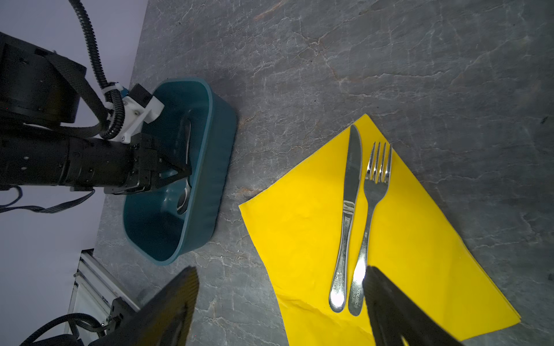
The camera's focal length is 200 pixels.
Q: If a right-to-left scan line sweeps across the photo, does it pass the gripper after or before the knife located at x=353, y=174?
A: After
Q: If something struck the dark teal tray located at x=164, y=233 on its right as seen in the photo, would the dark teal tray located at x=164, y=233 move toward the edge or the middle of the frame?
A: The edge
